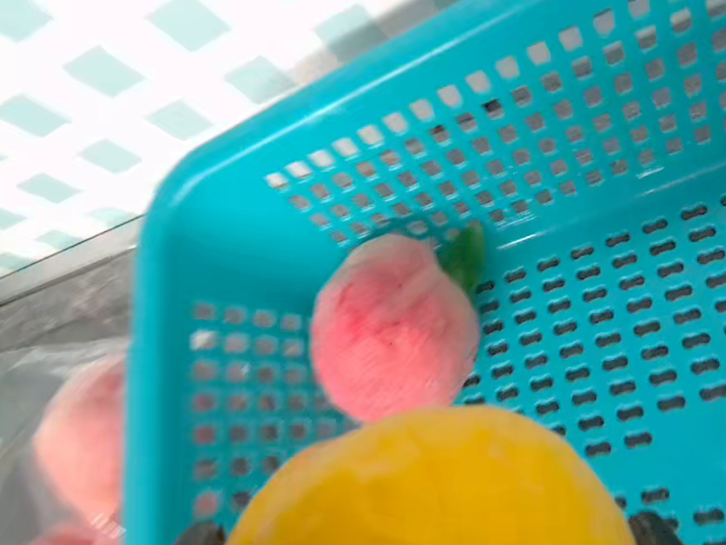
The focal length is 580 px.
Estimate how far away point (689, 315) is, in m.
0.227
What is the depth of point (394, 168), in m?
0.225
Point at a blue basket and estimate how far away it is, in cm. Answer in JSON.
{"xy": [591, 48], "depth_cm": 18.9}
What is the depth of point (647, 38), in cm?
18.8
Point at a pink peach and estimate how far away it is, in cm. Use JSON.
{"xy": [392, 324], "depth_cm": 20.9}
